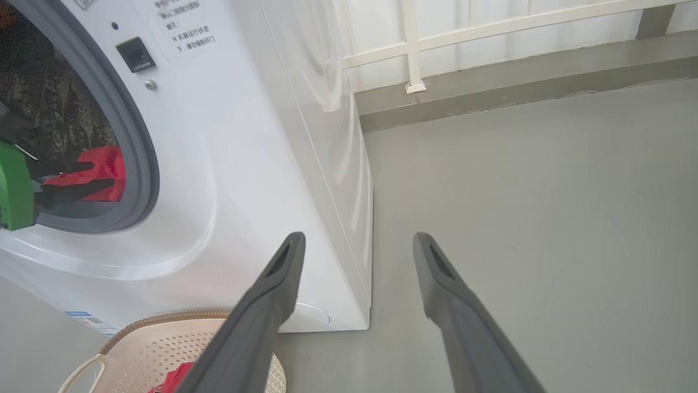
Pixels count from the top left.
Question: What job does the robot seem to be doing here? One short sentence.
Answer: It seems to be moving laundry between a washing machine and a basket.

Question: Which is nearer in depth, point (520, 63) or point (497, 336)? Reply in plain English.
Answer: Between point (520, 63) and point (497, 336), the one closer to the camera is point (497, 336).

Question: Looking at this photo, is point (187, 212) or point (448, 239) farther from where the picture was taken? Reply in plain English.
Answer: For point (187, 212) versus point (448, 239), the deeper object is point (448, 239).

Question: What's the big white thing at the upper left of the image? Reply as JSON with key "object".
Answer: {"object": "front-loading washing machine"}

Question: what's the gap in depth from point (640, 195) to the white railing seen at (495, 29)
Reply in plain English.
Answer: Compared with point (640, 195), the white railing seen at (495, 29) is farther from the lens by 42.4 centimetres.

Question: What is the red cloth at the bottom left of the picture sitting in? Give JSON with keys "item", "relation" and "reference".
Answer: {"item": "red cloth", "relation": "in", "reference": "beige basket"}

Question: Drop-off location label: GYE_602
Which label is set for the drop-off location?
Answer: GYE_602

